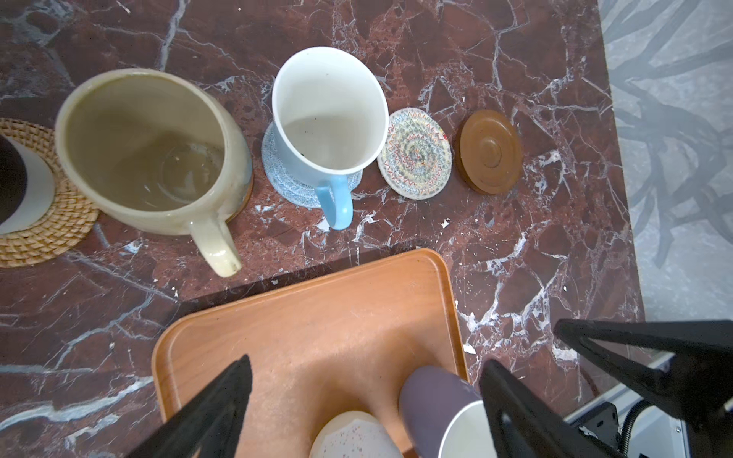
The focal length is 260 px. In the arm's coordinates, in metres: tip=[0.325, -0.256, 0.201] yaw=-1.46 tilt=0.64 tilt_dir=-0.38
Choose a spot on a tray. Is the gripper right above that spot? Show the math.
Tray: at (334, 336)
Where the gripper would land: (303, 295)
Offset right in the image ~ 0.035 m
Offset up in the image ~ -0.042 m
Image right, in the arm's axes = (cos(yaw), sin(yaw)) = (cos(-1.46), sin(-1.46)) = (0.111, -0.994)
Image up, in the arm's axes = (-sin(yaw), cos(yaw)) = (0.994, 0.111)
Move = offset right * image right + offset up * image up = 0.035 * (0.111, -0.994) + (-0.042) * (0.994, 0.111) = (-0.038, -0.039) m
Goal = tip + move = (0.325, -0.256) + (-0.038, -0.039) = (0.287, -0.295) m
Distance to move = sqrt((-0.038)**2 + (-0.039)**2) = 0.054 m
Lined up (within 0.02 m)? 0.054 >= 0.02, so no
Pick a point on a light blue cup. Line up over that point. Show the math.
Light blue cup: at (329, 102)
Where the gripper would land: (303, 295)
Offset right in the image ~ 0.014 m
Offset up in the image ~ 0.171 m
Image right, in the arm's axes = (cos(yaw), sin(yaw)) = (cos(-1.46), sin(-1.46)) = (0.111, -0.994)
Image up, in the arm's axes = (-sin(yaw), cos(yaw)) = (0.994, 0.111)
Move = offset right * image right + offset up * image up = 0.014 * (0.111, -0.994) + 0.171 * (0.994, 0.111) = (0.172, 0.005) m
Goal = tip + move = (0.325, -0.256) + (0.172, 0.005) = (0.497, -0.251) m
Distance to move = sqrt(0.172**2 + 0.005**2) = 0.172 m
Lined up before moving (within 0.02 m)? 0.172 >= 0.02, so no
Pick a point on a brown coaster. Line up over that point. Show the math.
Brown coaster: at (487, 145)
Where the gripper would land: (303, 295)
Offset right in the image ~ 0.246 m
Offset up in the image ~ 0.181 m
Image right, in the arm's axes = (cos(yaw), sin(yaw)) = (cos(-1.46), sin(-1.46)) = (0.111, -0.994)
Image up, in the arm's axes = (-sin(yaw), cos(yaw)) = (0.994, 0.111)
Move = offset right * image right + offset up * image up = 0.246 * (0.111, -0.994) + 0.181 * (0.994, 0.111) = (0.207, -0.224) m
Goal = tip + move = (0.325, -0.256) + (0.207, -0.224) = (0.532, -0.480) m
Distance to move = sqrt(0.207**2 + (-0.224)**2) = 0.305 m
Lined up before moving (within 0.02 m)? 0.305 >= 0.02, so no
